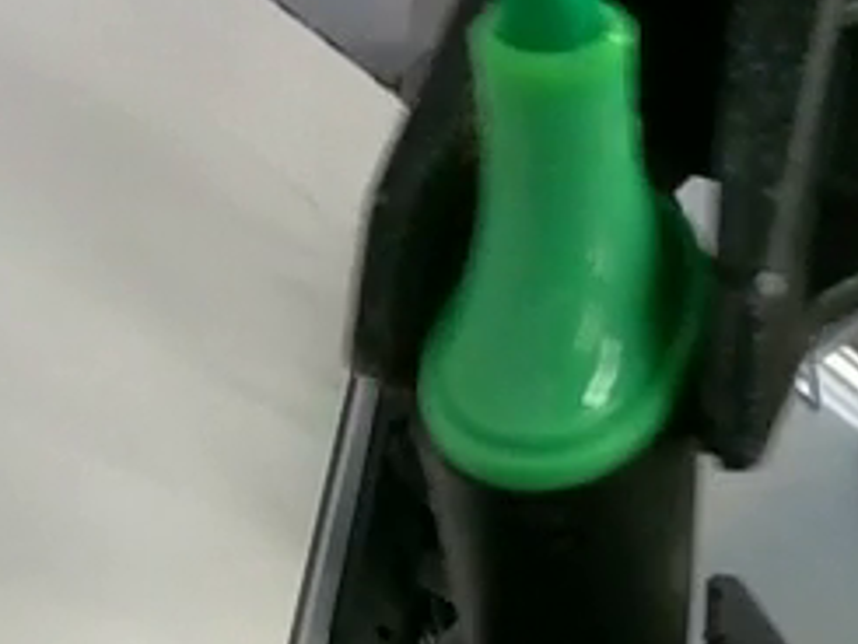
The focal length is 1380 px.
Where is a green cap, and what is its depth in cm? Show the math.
Position in the image: (555, 362)
Opposite edges: (540, 486), (609, 5)
Size in pixels = √((609 - 540)² + (486 - 5)²) = 486 px
True size ≈ 2.5 cm
Depth = focal length × true size / size in pixels = 1380 × 2.5 / 486 = 7.1 cm
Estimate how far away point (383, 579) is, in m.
0.50
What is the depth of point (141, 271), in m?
0.51
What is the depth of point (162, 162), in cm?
54.7
